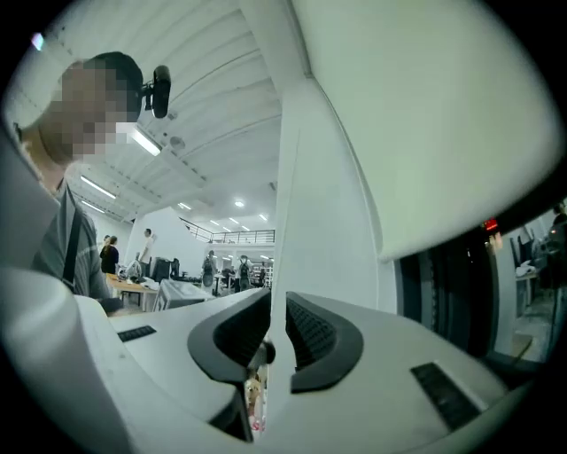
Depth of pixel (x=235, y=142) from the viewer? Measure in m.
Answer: 1.503 m
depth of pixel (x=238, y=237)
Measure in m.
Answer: 4.236 m
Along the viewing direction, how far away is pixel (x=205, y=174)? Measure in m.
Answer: 2.068 m
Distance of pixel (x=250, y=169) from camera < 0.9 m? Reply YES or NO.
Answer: NO
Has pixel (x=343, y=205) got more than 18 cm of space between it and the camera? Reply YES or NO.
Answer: YES
